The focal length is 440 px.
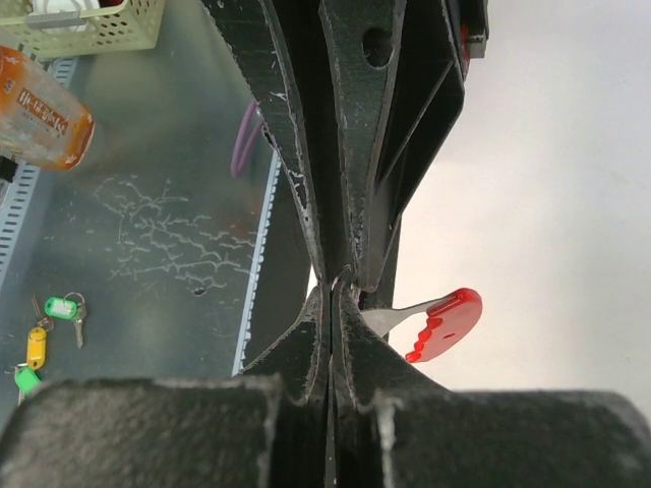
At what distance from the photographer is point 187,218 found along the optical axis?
544mm

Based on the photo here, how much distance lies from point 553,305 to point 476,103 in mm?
250

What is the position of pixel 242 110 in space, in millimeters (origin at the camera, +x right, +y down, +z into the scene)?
(-108, -174, 575)

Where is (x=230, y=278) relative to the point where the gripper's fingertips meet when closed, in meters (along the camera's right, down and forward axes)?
(-0.112, 0.023, 0.361)

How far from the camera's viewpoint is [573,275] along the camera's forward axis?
0.44m

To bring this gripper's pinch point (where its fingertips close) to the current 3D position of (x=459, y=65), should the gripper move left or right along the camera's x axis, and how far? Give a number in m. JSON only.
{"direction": "right", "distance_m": 0.041}

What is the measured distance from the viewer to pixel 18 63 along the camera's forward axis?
1.600ft

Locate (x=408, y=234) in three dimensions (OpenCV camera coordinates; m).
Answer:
(0.093, -0.011, 0.491)

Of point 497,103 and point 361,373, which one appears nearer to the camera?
point 361,373

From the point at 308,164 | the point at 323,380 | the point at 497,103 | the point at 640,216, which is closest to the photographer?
the point at 323,380

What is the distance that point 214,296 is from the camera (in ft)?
1.67

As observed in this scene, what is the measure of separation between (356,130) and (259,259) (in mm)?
402

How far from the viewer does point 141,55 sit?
2.085ft

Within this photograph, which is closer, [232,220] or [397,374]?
[397,374]

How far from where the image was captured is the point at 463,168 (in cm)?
50.0

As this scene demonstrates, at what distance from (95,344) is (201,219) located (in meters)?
0.19

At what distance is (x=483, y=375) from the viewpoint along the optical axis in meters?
0.43

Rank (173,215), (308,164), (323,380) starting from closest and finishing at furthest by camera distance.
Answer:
(323,380) → (308,164) → (173,215)

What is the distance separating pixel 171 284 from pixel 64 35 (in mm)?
391

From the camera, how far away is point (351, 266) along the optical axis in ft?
0.49

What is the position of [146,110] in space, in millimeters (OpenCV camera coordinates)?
(-244, -183, 604)

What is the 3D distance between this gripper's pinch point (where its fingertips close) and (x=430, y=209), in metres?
0.37

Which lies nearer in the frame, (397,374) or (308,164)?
(397,374)

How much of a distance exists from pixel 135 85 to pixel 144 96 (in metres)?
0.03

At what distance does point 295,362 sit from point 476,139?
48.3 cm

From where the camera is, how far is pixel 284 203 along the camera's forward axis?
1.717 feet

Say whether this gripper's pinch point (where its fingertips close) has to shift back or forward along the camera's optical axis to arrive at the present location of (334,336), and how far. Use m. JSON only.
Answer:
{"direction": "back", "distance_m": 0.051}
